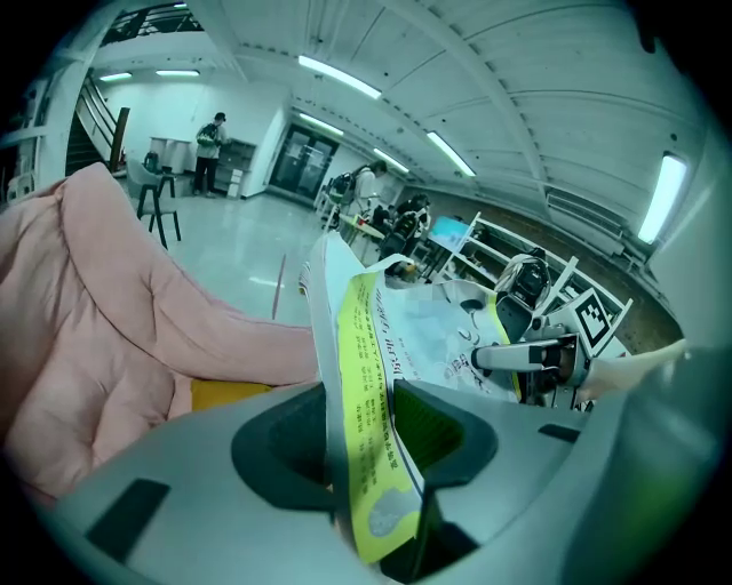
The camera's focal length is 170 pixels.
Q1. What is the distance between the camera and the point at column 511, row 201 (feet)? Roughly is fine.
A1. 9 ft

Q2. Depth of the point at column 422, row 225 from the viewer (feet)? Roughly is fine.
A2. 9 ft

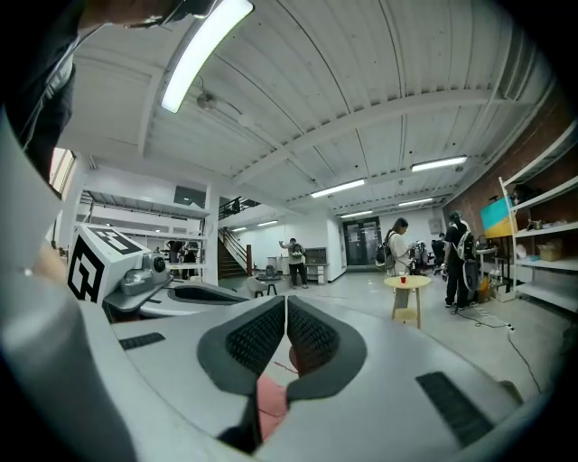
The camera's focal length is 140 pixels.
Q3. What is the distance between the camera and the point at column 363, row 275 (feet)? Roughly is fine.
A3. 17 ft

Q4. Depth of the point at column 320, row 273 from the viewer (feet)? Roughly is fine.
A4. 15 ft

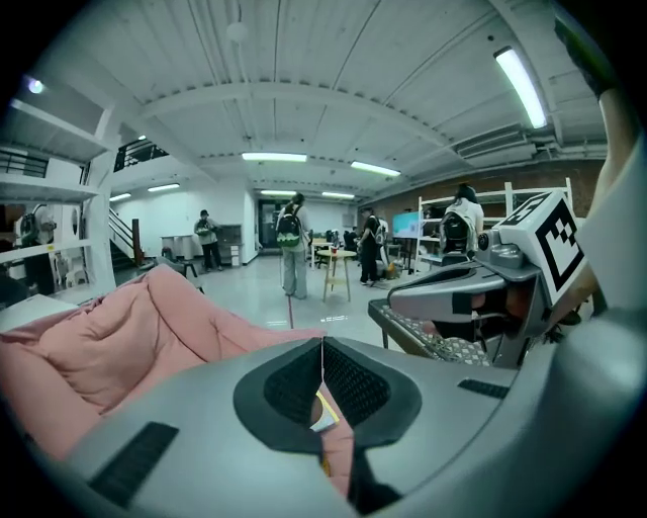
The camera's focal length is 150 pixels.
Q5. What is the distance between the camera and the point at column 420, row 138 (feet)? Roughly is fine.
A5. 7 ft

Q6. Depth of the point at column 411, row 214 from the viewer (feet)? Roughly is fine.
A6. 12 ft

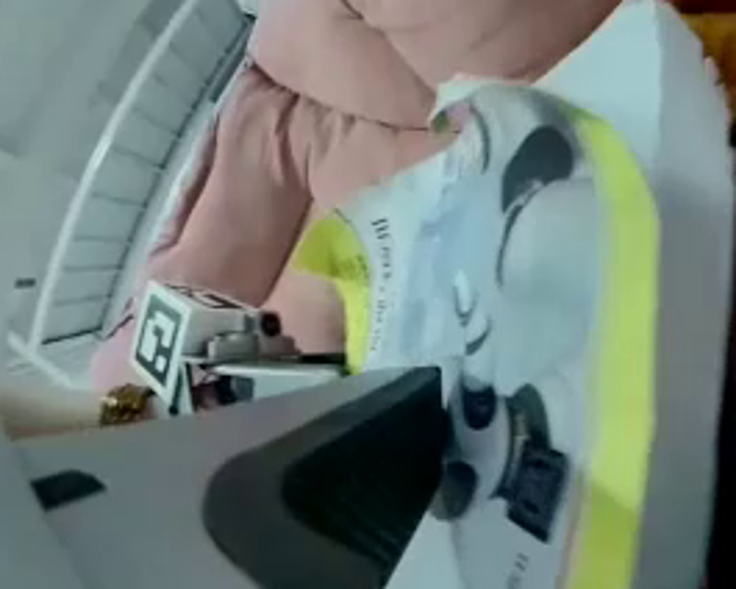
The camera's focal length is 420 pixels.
Q7. What is the distance between the camera and the point at column 254, row 212 (feet)? Roughly is fine.
A7. 2 ft

Q8. Depth of the point at column 259, row 304 from the viewer (feet)? Roughly is fine.
A8. 2 ft

